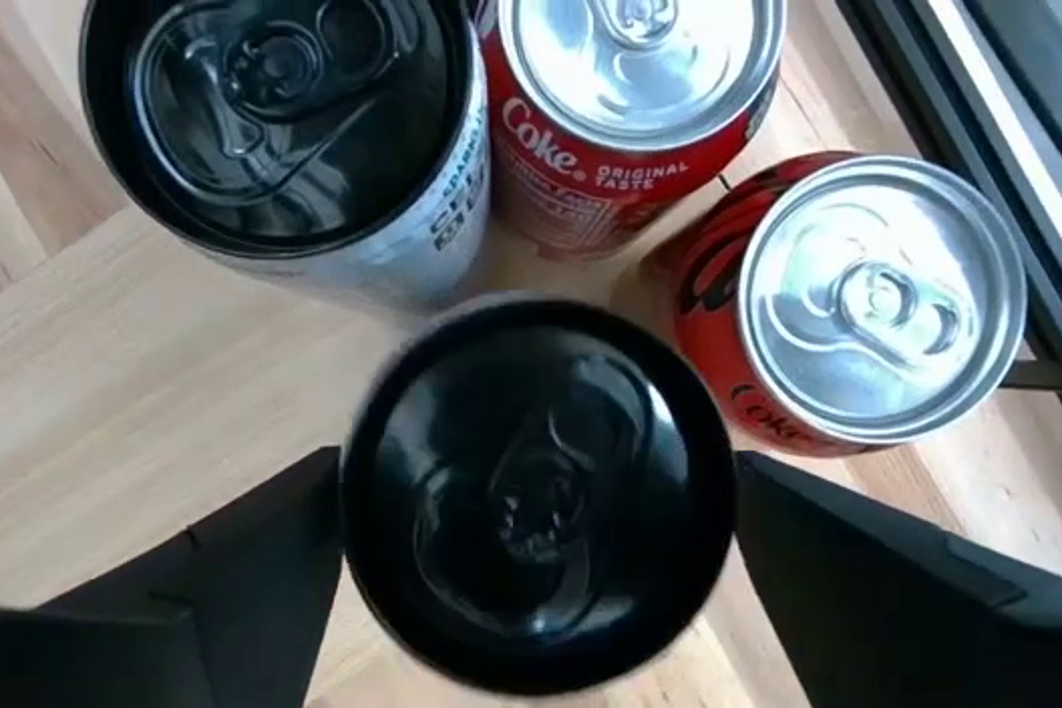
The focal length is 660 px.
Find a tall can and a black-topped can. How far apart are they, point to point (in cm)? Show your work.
Tall can: at (845, 274), depth ≈ 12.3 cm
Black-topped can: at (542, 475), depth ≈ 9.1 cm
Offset in the image plane ≈ 6.8 cm
Depth offset = 12.3 − 9.1 = 3.2 cm
Distance = √(offset in the image plane² + depth offset²) = √(6.8² + 3.2²) = 7.5 cm
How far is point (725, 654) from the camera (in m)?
0.292
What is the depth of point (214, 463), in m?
0.248
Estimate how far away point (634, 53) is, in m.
0.124
